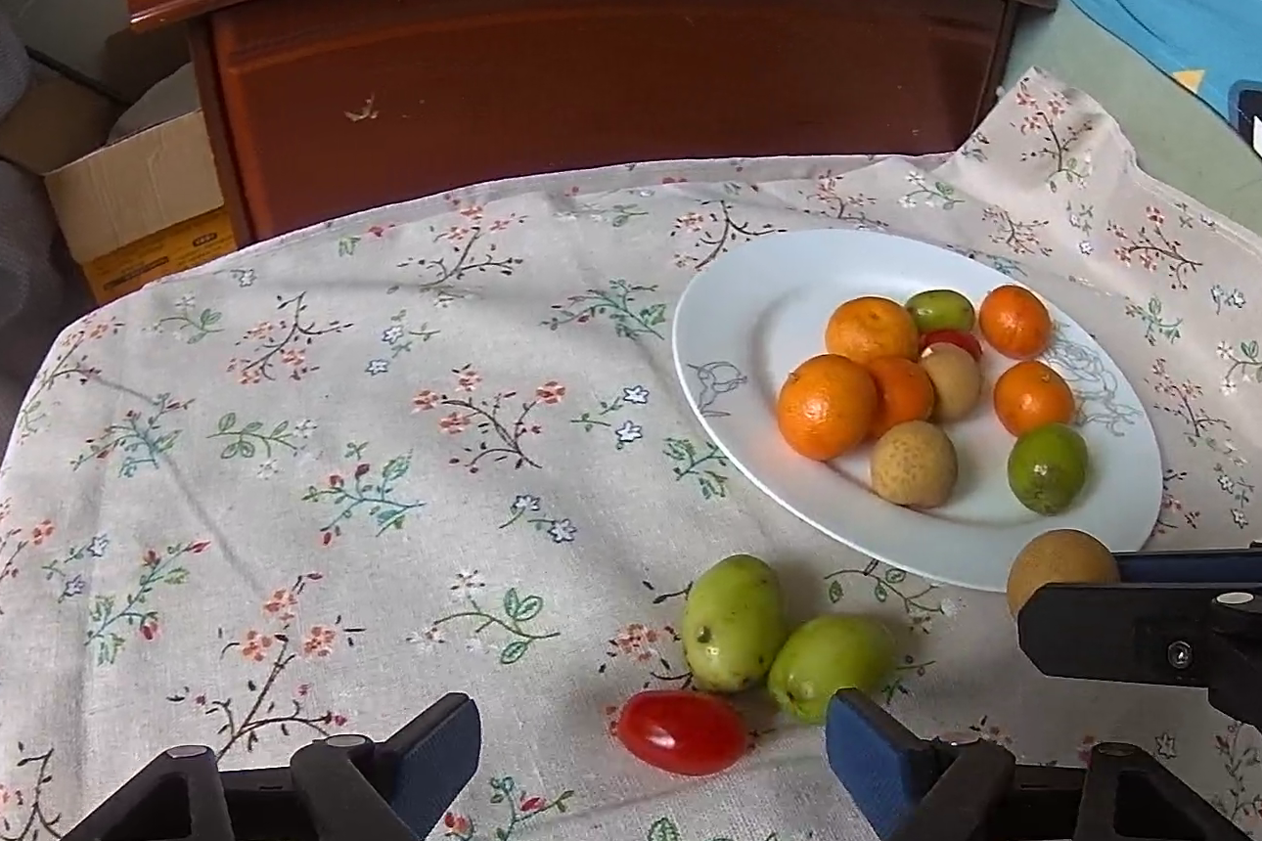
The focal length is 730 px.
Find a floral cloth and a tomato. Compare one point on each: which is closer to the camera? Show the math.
Floral cloth: pixel (285, 461), depth: about 23.0 cm
Tomato: pixel (683, 730), depth: about 16.8 cm
Comparison: 16.8 < 23.0
Closer to the camera: tomato
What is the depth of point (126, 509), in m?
0.211
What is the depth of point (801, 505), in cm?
21.3
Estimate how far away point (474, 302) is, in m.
0.279
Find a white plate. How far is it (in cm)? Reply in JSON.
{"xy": [736, 323], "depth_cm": 27.3}
